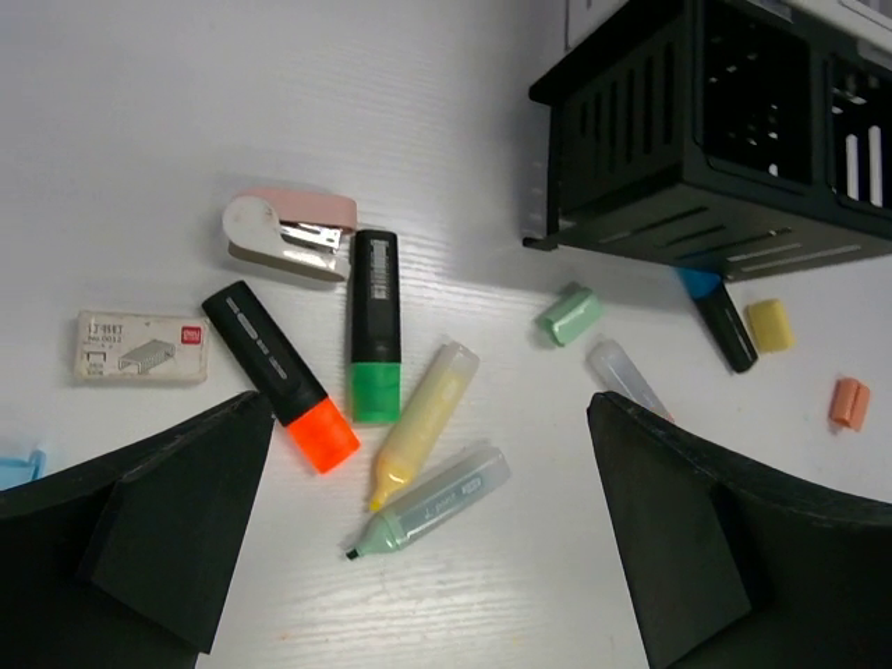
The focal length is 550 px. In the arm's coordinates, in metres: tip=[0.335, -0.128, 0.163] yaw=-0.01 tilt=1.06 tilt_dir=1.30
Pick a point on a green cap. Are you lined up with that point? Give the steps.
Green cap: at (372, 379)
Where the gripper would land, going straight down: (326, 403)
Gap right in the image ≈ 0.024 m
Gap up in the image ≈ 0.012 m
Image right, in the arm's axes = (cos(yaw), sin(yaw)) = (cos(-0.01), sin(-0.01)) = (1.000, -0.010)
Image up, in the arm's axes = (-sin(yaw), cos(yaw)) = (0.010, 1.000)
Move = gap right × image right + gap up × image up = 0.024 × (1.000, -0.010) + 0.012 × (0.010, 1.000) = (0.024, 0.012) m
New position = tip + move = (0.335, -0.128) + (0.024, 0.012) = (0.359, -0.116) m
Distance to move = √(0.024² + 0.012²) = 0.027 m
Lined up (within 0.02 m)? 0.027 ≥ 0.02, so no
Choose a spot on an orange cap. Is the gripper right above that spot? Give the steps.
Orange cap: at (321, 432)
Where the gripper would land, going straight down: (326, 403)
Gap right in the image ≈ -0.002 m
Gap up in the image ≈ -0.014 m
Image right, in the arm's axes = (cos(yaw), sin(yaw)) = (cos(-0.01), sin(-0.01)) = (1.000, -0.010)
Image up, in the arm's axes = (-sin(yaw), cos(yaw)) = (0.010, 1.000)
Move = gap right × image right + gap up × image up = -0.002 × (1.000, -0.010) + (-0.014) × (0.010, 1.000) = (-0.002, -0.014) m
New position = tip + move = (0.335, -0.128) + (-0.002, -0.014) = (0.333, -0.142) m
Distance to move = √((-0.002)² + (-0.014)²) = 0.014 m
Lined up (within 0.02 m)? 0.014 < 0.02, so yes
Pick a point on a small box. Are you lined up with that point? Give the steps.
Small box: at (121, 347)
Where the gripper would land, going straight down: (326, 403)
Gap right in the image ≈ -0.091 m
Gap up in the image ≈ 0.026 m
Image right, in the arm's axes = (cos(yaw), sin(yaw)) = (cos(-0.01), sin(-0.01)) = (1.000, -0.010)
Image up, in the arm's axes = (-sin(yaw), cos(yaw)) = (0.010, 1.000)
Move = gap right × image right + gap up × image up = -0.091 × (1.000, -0.010) + 0.026 × (0.010, 1.000) = (-0.091, 0.027) m
New position = tip + move = (0.335, -0.128) + (-0.091, 0.027) = (0.244, -0.101) m
Distance to move = √((-0.091)² + 0.027²) = 0.095 m
Lined up (within 0.02 m)? 0.095 ≥ 0.02, so no
